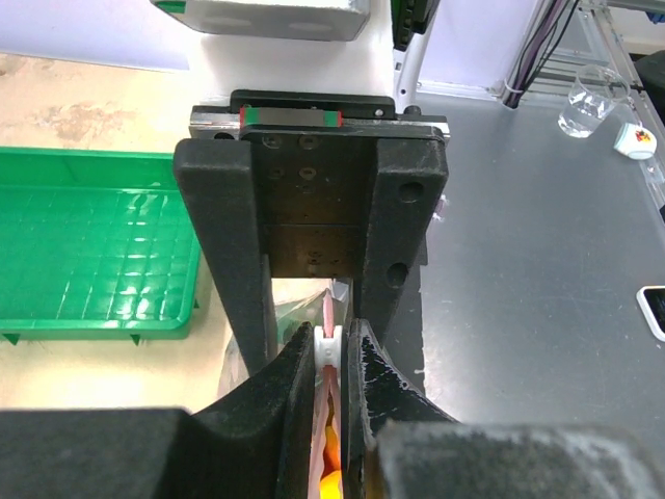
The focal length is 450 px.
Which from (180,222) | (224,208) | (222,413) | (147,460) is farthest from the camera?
(180,222)

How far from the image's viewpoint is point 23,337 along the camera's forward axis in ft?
1.605

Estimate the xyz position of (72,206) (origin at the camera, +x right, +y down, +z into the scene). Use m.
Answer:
(-0.341, -0.056, 0.605)

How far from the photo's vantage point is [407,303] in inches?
21.73

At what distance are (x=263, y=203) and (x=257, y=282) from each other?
2.6 cm

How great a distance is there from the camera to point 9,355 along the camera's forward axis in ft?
1.621

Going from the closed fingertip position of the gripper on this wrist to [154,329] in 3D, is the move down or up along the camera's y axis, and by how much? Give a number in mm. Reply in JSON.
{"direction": "down", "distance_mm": 55}

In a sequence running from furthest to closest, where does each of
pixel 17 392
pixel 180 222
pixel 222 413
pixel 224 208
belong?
pixel 180 222 > pixel 17 392 > pixel 224 208 > pixel 222 413

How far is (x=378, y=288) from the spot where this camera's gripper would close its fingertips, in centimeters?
1.9

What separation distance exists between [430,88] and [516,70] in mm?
151

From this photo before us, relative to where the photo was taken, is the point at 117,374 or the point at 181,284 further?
the point at 181,284

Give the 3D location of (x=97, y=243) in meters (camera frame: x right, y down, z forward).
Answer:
(-0.293, -0.007, 0.574)

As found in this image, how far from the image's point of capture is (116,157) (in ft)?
1.904

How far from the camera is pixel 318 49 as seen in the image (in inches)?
4.87

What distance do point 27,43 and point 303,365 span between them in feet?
3.196

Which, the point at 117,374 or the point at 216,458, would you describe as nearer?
the point at 216,458

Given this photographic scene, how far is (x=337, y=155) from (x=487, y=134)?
27.13 inches

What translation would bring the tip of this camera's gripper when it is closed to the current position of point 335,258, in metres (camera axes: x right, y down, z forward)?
(-0.001, -0.022, 0.007)

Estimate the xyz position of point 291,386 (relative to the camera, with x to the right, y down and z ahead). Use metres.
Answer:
(-0.008, 0.027, 0.089)

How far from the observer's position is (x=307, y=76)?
0.129 metres

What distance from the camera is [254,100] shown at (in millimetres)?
130

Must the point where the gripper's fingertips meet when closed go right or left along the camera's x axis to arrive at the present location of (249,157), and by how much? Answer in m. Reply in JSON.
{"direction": "left", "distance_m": 0.024}

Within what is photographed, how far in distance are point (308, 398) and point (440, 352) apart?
464 millimetres

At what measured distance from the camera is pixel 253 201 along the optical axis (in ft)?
0.418

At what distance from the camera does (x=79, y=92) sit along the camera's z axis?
2.420 feet

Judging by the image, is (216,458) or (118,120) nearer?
(216,458)

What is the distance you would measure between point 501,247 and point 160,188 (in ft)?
1.565
